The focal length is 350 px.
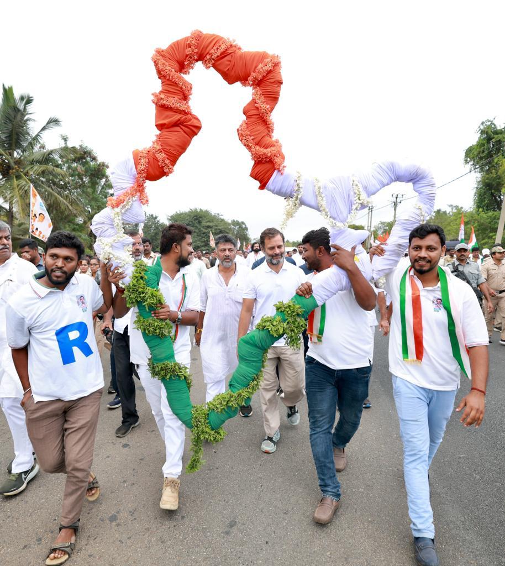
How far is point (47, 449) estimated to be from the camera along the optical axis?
261 centimetres

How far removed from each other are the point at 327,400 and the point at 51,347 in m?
2.22

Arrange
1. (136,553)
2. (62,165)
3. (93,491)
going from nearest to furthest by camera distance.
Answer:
(136,553), (93,491), (62,165)

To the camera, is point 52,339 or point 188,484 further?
point 188,484

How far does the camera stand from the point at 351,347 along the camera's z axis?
2.89m

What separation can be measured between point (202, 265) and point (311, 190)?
688 cm

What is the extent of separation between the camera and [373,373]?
19.1ft

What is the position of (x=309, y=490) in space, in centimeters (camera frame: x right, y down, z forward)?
(50, 181, 302)

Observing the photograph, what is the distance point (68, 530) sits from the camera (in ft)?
8.29

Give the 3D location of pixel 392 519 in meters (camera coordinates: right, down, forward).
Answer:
(1.08, 1.82, 2.67)

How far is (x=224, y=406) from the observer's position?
267 cm

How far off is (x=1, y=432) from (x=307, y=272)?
476 cm

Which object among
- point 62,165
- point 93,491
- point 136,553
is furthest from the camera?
point 62,165

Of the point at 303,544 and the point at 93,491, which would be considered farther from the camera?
the point at 93,491

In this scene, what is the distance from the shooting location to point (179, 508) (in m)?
2.87

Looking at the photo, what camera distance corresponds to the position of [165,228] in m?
3.33

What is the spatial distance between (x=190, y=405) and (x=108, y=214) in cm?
174

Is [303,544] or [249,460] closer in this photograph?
[303,544]

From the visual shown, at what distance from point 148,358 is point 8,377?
144 cm

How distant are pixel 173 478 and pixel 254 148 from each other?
9.08 feet

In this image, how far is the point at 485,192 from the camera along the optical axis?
28.5 metres

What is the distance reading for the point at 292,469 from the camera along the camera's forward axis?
10.9 feet

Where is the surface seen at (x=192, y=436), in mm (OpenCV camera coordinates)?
(-483, 1235, 2787)
